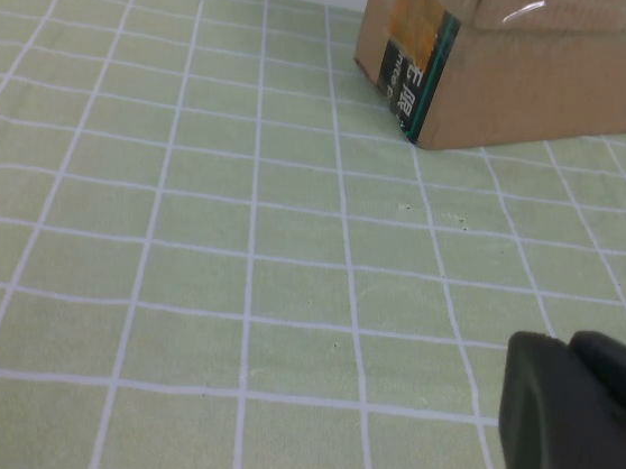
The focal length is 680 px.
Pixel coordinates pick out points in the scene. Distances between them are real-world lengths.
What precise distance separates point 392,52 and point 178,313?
234 millimetres

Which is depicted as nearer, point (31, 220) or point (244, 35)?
point (31, 220)

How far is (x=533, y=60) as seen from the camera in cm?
39.5

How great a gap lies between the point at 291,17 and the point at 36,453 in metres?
0.39

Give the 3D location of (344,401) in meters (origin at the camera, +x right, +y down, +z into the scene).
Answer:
(0.013, 0.065, 0.267)

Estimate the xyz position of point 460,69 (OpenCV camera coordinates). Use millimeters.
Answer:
(82, -92, 383)

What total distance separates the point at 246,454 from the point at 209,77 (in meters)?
0.26

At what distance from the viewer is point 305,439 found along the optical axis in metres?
0.25

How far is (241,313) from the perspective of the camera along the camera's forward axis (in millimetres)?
290

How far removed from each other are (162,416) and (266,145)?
187 mm

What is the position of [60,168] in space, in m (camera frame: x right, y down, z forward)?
(-0.125, -0.033, 0.338)

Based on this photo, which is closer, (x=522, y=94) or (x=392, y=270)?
(x=392, y=270)

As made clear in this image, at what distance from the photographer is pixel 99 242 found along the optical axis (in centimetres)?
30.4

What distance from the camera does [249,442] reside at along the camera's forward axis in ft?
0.80

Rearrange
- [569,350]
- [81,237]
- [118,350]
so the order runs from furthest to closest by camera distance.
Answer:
[81,237], [118,350], [569,350]

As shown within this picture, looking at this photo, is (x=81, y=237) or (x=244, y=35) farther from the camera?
(x=244, y=35)

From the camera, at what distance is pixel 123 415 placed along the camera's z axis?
24.3 centimetres

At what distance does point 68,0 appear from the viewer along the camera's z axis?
47.3cm

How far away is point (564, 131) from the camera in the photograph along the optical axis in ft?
1.49

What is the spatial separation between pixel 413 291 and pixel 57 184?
17.8cm

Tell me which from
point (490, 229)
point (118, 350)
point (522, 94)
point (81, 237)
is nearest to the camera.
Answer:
point (118, 350)

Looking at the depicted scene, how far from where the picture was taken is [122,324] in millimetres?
273

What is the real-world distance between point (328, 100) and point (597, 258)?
188 mm
